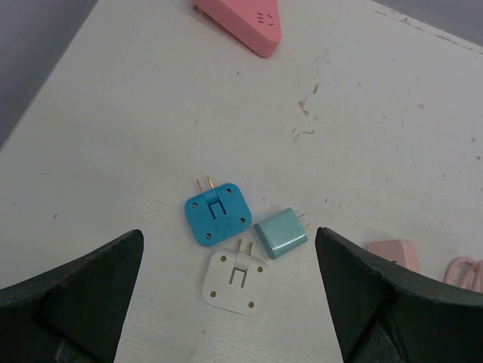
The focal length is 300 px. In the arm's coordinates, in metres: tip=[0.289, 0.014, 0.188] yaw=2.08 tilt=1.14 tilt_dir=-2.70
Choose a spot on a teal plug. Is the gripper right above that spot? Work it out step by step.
Teal plug: at (281, 234)
Where the gripper would land: (211, 253)
Offset right in the picture ≈ 0.071 m
Offset up in the picture ≈ 0.019 m
Picture right, in the arm's axes = (cos(yaw), sin(yaw)) = (cos(2.08), sin(2.08)) = (-0.487, 0.873)
Picture up, in the arm's axes = (-sin(yaw), cos(yaw)) = (-0.873, -0.487)
Move = offset right × picture right + offset up × picture up = 0.071 × (-0.487, 0.873) + 0.019 × (-0.873, -0.487) = (-0.051, 0.053) m
Goal = tip + move = (0.289, 0.014) + (-0.051, 0.053) = (0.238, 0.067) m
Length of the move = √((-0.051)² + 0.053²) = 0.074 m
Lined up (within 0.02 m)? 0.074 ≥ 0.02, so no
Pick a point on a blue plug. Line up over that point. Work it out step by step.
Blue plug: at (219, 215)
Where the gripper would land: (211, 253)
Offset right in the picture ≈ 0.007 m
Offset up in the picture ≈ 0.039 m
Picture right, in the arm's axes = (cos(yaw), sin(yaw)) = (cos(2.08), sin(2.08)) = (-0.487, 0.873)
Picture up, in the arm's axes = (-sin(yaw), cos(yaw)) = (-0.873, -0.487)
Move = offset right × picture right + offset up × picture up = 0.007 × (-0.487, 0.873) + 0.039 × (-0.873, -0.487) = (-0.037, -0.013) m
Goal = tip + move = (0.289, 0.014) + (-0.037, -0.013) = (0.252, 0.001) m
Length of the move = √((-0.037)² + (-0.013)²) = 0.039 m
Lined up before the move (within 0.02 m)? 0.039 ≥ 0.02, so no
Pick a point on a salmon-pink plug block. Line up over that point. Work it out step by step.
Salmon-pink plug block: at (252, 20)
Where the gripper would land: (211, 253)
Offset right in the picture ≈ 0.040 m
Offset up in the picture ≈ 0.280 m
Picture right, in the arm's axes = (cos(yaw), sin(yaw)) = (cos(2.08), sin(2.08)) = (-0.487, 0.873)
Picture up, in the arm's axes = (-sin(yaw), cos(yaw)) = (-0.873, -0.487)
Move = offset right × picture right + offset up × picture up = 0.040 × (-0.487, 0.873) + 0.280 × (-0.873, -0.487) = (-0.264, -0.101) m
Goal = tip + move = (0.289, 0.014) + (-0.264, -0.101) = (0.025, -0.087) m
Length of the move = √((-0.264)² + (-0.101)²) = 0.283 m
Lined up before the move (within 0.02 m)? 0.283 ≥ 0.02, so no
